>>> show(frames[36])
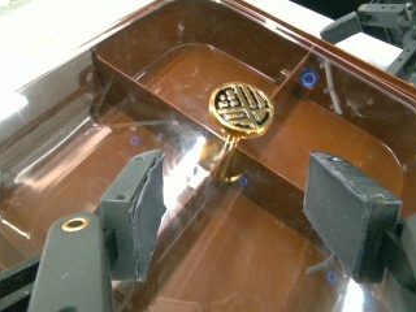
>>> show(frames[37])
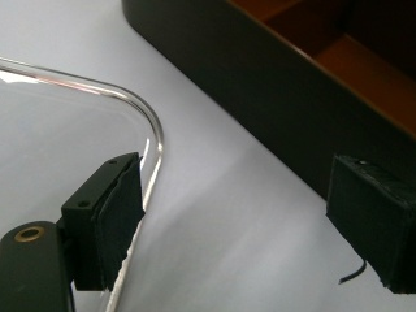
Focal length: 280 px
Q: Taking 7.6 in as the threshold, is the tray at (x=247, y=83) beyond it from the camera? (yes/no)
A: No
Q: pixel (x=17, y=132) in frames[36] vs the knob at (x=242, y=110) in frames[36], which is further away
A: Farther: pixel (x=17, y=132) in frames[36]
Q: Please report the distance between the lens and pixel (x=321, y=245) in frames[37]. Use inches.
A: Estimated at 5.4 in.
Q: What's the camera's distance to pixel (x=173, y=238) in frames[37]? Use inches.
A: Estimated at 5.2 in.
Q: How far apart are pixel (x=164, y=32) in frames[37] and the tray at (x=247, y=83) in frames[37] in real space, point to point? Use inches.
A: My estimate is 2.6 in.
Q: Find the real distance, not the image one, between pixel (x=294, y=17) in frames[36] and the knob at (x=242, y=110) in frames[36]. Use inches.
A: Somewhere around 11.1 in.
